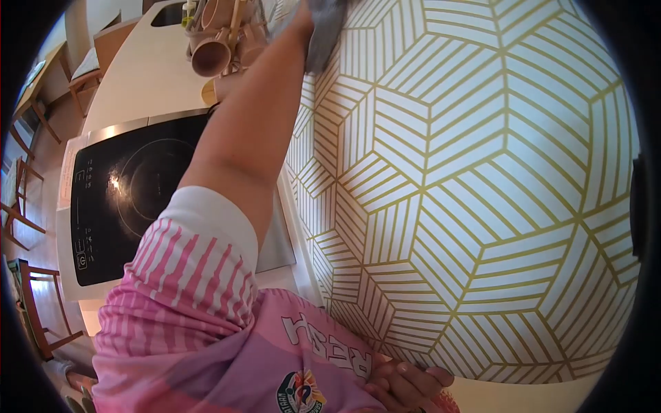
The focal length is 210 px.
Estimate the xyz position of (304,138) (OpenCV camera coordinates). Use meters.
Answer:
(-0.032, -0.112, 0.333)

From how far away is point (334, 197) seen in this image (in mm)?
282

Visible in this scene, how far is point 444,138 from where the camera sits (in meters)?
0.133

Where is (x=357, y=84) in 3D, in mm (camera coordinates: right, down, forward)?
(36, -133, 201)

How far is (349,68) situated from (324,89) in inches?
2.27

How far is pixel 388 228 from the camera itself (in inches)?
8.03

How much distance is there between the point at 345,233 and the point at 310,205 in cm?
9.8

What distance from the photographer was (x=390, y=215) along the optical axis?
0.653 ft

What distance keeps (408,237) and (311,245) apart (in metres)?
0.219

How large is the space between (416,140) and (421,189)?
4.1cm

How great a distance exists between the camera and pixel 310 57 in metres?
0.209

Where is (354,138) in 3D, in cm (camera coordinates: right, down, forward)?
(3.3, -7.6, 22.5)

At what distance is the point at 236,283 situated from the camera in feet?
0.423

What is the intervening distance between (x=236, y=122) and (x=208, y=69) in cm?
31.1

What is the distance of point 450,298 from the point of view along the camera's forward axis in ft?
0.475

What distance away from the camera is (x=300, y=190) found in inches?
14.80

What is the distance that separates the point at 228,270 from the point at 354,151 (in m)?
0.176

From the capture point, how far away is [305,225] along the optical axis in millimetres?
384
